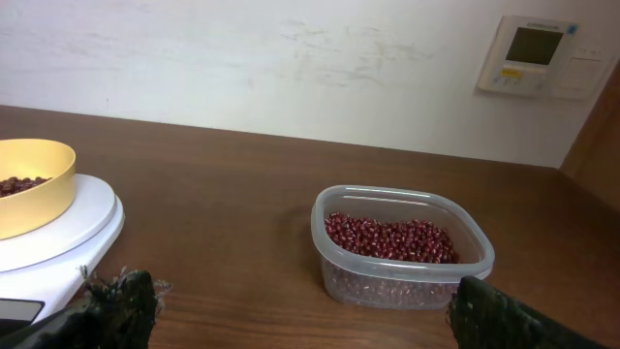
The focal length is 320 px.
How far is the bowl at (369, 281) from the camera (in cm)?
27.4
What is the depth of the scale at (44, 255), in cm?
28.1
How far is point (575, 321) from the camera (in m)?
0.312
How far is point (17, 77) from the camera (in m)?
0.565
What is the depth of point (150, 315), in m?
0.093
